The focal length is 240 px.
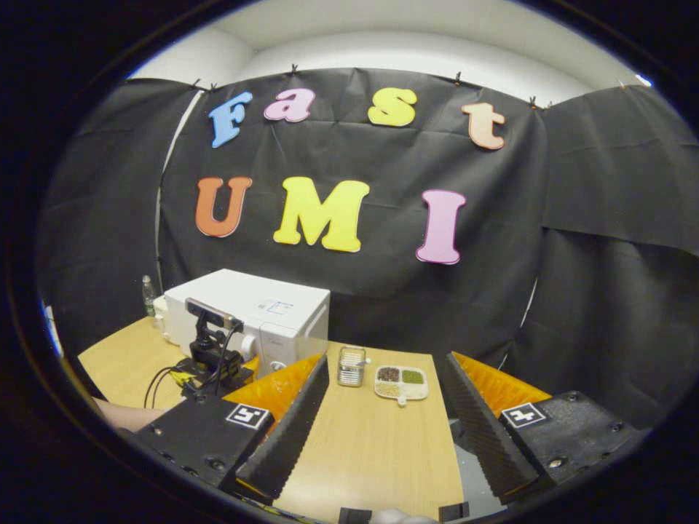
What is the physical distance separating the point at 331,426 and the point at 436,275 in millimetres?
682

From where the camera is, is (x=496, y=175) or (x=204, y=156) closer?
(x=496, y=175)

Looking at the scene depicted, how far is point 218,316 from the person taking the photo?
0.351 meters

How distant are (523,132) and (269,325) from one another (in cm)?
123.2

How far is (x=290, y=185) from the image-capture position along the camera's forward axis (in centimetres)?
89.5

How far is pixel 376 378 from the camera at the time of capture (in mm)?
612

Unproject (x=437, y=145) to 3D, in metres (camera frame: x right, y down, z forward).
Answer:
(0.328, -0.524, 0.754)

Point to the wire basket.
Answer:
(350, 366)

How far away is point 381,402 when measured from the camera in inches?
20.16

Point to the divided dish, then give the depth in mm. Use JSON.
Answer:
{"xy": [403, 383], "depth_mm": 588}

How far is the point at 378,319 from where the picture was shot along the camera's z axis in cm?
89.2

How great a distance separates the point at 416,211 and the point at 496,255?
1.219 ft

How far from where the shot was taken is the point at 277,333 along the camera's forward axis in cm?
44.2

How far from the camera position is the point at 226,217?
928 mm

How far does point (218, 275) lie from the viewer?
735 millimetres

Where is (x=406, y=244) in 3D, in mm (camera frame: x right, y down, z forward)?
(209, -75, 834)

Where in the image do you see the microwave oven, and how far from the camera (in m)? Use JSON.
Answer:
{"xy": [259, 314], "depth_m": 0.506}

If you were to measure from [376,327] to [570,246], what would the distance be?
2.794 ft

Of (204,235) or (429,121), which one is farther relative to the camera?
(204,235)

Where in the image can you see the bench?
(368,452)

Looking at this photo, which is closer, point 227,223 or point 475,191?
point 475,191
